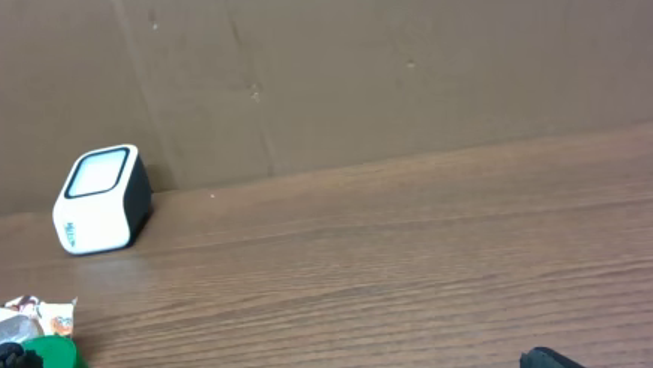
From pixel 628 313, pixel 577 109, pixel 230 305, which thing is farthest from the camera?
pixel 577 109

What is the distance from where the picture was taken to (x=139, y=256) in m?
0.523

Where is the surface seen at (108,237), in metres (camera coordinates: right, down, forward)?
(-0.251, 0.061, 0.538)

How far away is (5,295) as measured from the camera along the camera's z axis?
0.502 m

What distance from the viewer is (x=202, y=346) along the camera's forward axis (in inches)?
14.80

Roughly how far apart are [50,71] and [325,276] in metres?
0.477

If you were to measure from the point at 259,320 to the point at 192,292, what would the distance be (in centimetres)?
9.0

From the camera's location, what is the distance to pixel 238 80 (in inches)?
23.77

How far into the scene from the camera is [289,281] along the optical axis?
432 mm

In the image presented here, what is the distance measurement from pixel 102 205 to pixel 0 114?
282 millimetres

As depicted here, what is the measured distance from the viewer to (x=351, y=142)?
2.054 feet

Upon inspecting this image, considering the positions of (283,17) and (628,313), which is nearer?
(628,313)

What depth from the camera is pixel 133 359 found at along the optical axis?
0.375 m

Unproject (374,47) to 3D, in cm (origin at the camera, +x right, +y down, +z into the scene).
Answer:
(5.4, -15.8, 57.0)

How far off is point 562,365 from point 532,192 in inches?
17.30

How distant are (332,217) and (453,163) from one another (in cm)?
16.6

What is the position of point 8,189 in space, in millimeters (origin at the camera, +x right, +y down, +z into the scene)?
(-501, 8, 720)

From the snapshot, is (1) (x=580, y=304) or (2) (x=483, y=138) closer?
(1) (x=580, y=304)

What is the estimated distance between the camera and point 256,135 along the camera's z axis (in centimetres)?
63.5

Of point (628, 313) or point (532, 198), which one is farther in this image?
point (532, 198)

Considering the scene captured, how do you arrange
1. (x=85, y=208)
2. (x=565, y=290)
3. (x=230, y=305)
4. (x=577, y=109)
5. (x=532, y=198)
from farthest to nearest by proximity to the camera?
1. (x=577, y=109)
2. (x=85, y=208)
3. (x=532, y=198)
4. (x=230, y=305)
5. (x=565, y=290)

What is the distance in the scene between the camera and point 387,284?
404 mm

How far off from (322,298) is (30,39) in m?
0.518
